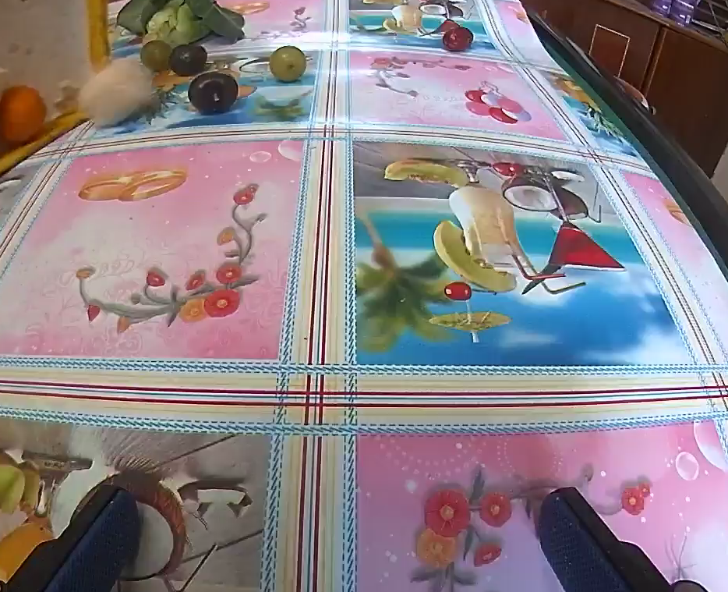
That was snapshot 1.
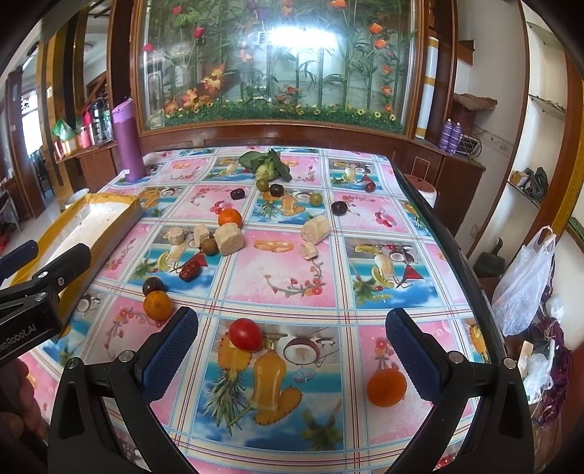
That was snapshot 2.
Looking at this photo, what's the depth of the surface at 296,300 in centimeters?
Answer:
24.0 cm.
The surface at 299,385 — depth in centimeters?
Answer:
16.7 cm.
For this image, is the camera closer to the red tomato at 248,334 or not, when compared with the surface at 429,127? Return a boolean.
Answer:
True
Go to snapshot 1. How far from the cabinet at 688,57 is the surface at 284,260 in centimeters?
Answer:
135.9 cm.
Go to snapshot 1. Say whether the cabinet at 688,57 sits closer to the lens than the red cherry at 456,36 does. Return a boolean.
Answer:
False
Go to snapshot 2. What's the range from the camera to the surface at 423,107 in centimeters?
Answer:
111.3 cm.
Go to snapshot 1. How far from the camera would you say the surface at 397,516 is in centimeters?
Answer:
10.7 cm.
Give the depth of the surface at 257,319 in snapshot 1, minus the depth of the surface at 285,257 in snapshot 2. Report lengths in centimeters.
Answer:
-14.4 cm.
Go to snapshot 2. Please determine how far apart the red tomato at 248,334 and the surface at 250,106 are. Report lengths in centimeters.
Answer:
135.3 cm.
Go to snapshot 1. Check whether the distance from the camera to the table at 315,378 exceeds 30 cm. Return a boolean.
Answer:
False
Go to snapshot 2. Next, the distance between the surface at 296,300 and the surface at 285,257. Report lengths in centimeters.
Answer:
6.8 cm.
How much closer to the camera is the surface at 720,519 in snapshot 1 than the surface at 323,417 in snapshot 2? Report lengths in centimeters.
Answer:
3.9 cm.
